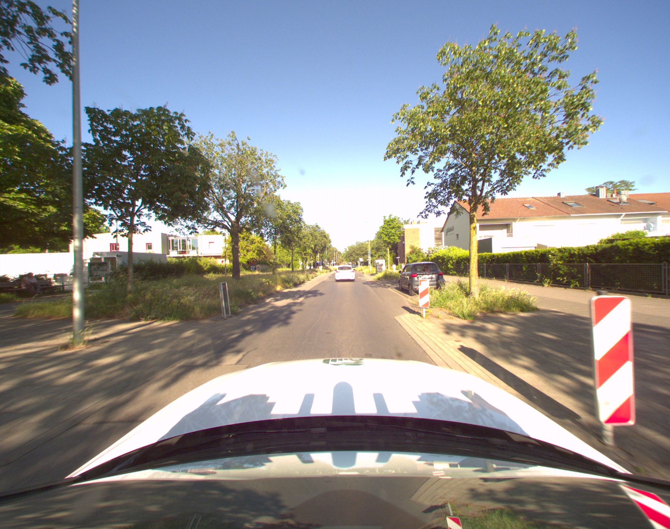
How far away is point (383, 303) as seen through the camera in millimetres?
9990

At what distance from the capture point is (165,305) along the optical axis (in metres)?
7.63

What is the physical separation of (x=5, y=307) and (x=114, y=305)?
6.13 m

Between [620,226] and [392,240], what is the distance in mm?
25224

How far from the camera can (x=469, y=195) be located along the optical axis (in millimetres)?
9003

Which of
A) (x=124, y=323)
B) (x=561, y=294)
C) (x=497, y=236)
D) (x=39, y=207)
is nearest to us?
(x=124, y=323)

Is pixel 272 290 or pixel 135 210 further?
pixel 272 290

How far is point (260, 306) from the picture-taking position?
9987 millimetres

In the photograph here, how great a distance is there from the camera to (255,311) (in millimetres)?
8698

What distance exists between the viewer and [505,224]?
2853 cm

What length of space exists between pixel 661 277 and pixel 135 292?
1668cm

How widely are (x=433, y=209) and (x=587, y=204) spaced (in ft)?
95.9

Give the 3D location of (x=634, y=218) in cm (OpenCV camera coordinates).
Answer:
(3263, -489, 2774)

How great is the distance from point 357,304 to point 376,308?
104 centimetres

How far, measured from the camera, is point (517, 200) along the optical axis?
31.3 m

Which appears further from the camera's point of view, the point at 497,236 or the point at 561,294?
the point at 497,236

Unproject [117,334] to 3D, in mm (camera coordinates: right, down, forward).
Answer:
(-5020, 1587, 5668)

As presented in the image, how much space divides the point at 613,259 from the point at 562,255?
7.25ft

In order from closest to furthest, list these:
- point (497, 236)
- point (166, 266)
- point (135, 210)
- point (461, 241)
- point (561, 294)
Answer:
point (135, 210) < point (561, 294) < point (166, 266) < point (497, 236) < point (461, 241)

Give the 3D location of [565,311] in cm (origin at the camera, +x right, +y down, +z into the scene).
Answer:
(607, 128, 675)

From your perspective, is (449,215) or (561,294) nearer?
(561,294)

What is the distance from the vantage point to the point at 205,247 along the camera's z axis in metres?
48.8

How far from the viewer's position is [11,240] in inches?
495
